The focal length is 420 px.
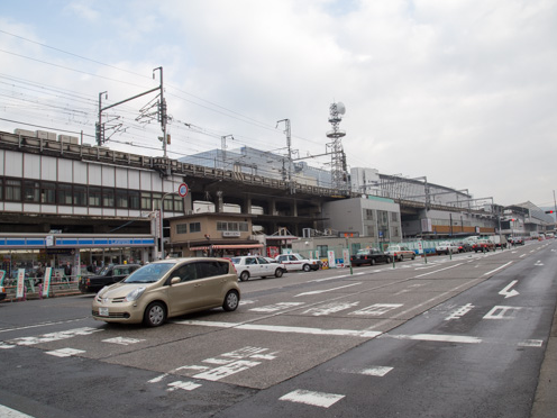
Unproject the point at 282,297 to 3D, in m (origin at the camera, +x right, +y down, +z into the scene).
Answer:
(0.15, 3.15, 14.95)

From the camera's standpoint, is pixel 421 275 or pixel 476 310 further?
pixel 421 275

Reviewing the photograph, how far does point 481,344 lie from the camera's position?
6811mm

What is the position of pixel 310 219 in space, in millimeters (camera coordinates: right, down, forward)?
(5491, 1826, 71040)

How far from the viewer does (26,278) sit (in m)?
26.2

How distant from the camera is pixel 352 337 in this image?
25.2 ft

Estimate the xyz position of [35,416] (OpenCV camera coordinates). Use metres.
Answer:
(-2.63, 2.24, 4.64)

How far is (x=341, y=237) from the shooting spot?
5598 centimetres

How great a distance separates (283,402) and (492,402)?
2256 mm

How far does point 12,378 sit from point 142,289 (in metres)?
3.70

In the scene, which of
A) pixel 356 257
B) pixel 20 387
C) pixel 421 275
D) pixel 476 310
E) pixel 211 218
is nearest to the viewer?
pixel 20 387

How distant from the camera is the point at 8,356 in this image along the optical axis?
753 cm

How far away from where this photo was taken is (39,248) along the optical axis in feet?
100

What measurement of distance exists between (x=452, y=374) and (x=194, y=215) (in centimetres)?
4166

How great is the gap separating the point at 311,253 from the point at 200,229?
12.7 metres

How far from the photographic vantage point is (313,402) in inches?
182

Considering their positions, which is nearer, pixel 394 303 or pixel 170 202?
pixel 394 303

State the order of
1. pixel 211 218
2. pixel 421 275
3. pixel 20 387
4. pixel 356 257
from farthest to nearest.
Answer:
1. pixel 211 218
2. pixel 356 257
3. pixel 421 275
4. pixel 20 387

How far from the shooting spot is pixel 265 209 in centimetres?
7746

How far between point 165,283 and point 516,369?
24.7ft

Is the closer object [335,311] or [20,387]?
[20,387]

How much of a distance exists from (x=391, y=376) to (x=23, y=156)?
134 feet

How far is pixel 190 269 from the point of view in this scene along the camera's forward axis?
429 inches
